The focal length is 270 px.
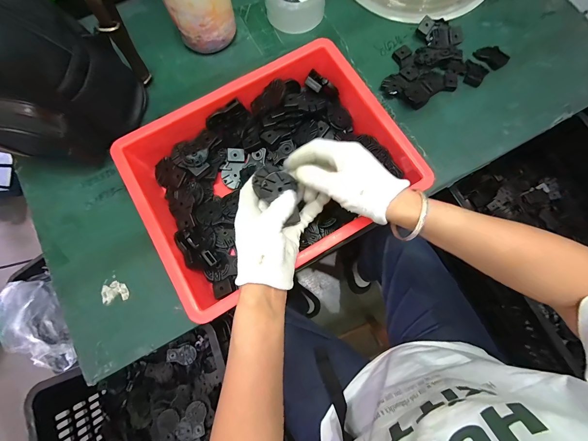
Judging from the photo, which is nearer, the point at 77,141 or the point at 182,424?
the point at 77,141

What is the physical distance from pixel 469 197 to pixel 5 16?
34.05 inches

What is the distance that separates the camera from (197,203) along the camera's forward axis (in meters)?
0.400

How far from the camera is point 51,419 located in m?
0.506

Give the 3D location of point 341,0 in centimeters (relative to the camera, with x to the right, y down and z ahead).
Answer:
(8.9, -41.4, 51.3)

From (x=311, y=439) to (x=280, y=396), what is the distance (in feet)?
0.865

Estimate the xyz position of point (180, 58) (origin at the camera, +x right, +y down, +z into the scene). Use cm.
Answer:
(-20.4, -29.1, 49.0)

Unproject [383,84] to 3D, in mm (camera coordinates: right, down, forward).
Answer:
(152, -233, 466)

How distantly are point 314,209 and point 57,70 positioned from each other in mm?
343

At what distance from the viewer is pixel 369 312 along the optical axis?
1.041 meters

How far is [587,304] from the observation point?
259mm

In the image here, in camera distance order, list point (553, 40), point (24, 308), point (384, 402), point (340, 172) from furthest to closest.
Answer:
point (24, 308) > point (553, 40) > point (384, 402) > point (340, 172)

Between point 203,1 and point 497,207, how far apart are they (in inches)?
28.60

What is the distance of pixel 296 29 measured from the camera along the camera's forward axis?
1.632 ft

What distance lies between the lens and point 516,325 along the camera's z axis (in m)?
0.589

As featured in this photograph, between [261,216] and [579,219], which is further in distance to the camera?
[579,219]

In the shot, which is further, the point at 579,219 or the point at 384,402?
the point at 579,219

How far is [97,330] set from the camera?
378mm

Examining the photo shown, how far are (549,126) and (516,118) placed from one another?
50 millimetres

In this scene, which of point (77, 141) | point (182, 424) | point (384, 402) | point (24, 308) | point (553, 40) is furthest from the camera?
point (24, 308)

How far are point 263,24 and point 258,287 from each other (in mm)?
490

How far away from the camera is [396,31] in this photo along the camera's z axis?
49.9cm

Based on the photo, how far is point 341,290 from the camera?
43.16 inches
